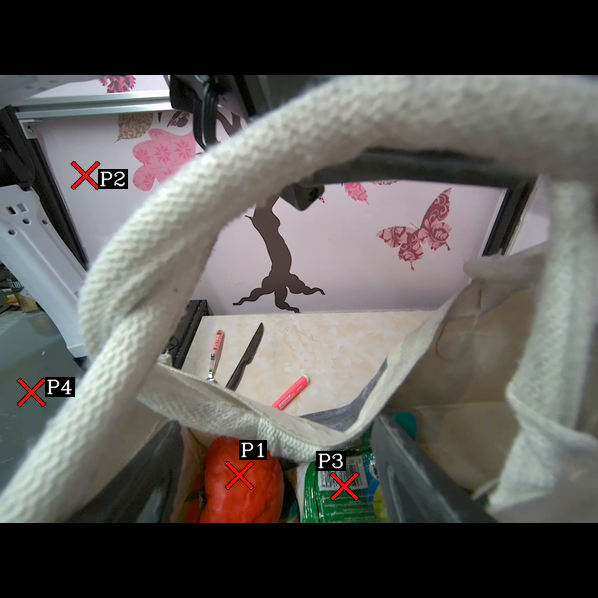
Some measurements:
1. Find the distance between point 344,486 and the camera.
Roughly 20.6 cm
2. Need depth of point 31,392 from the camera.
Roughly 42.3 cm
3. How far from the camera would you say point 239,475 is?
Roughly 20.5 cm
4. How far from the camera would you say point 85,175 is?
Roughly 49.8 cm
